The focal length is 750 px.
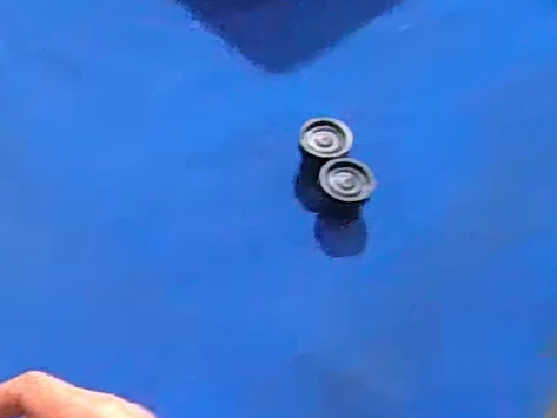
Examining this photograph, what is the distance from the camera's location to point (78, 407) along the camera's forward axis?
12.78 inches

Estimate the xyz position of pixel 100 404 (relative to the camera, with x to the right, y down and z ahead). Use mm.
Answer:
(-78, 86, 327)

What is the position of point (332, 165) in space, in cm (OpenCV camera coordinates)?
(3.6, -2.9, 50.2)

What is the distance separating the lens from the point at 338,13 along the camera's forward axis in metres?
0.633

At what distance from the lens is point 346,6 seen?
62.9cm

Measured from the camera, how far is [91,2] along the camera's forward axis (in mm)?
639

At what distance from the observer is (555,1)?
2.060 ft

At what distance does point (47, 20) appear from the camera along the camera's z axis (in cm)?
63.8

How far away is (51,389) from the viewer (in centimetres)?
33.9

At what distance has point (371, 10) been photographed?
628 millimetres

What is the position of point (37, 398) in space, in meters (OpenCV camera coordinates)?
(-0.110, 0.086, 0.337)

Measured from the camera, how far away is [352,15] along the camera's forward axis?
0.631 m
